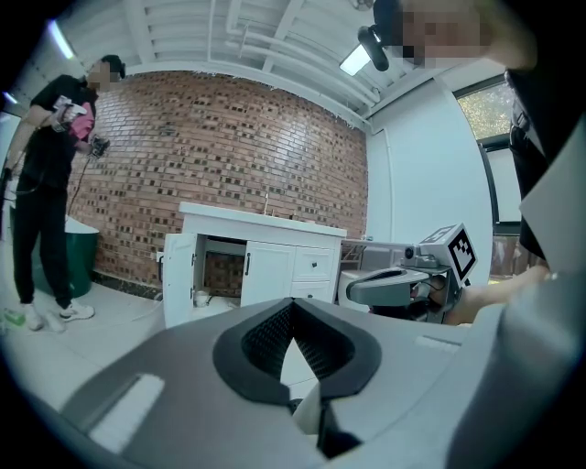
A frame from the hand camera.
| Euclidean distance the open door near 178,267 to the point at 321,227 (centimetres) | 77.5 |
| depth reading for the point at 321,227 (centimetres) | 86.2 |
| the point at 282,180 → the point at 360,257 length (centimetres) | 126.5 |
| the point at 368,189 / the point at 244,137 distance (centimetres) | 168.1 |
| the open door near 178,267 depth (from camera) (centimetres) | 44.0 |
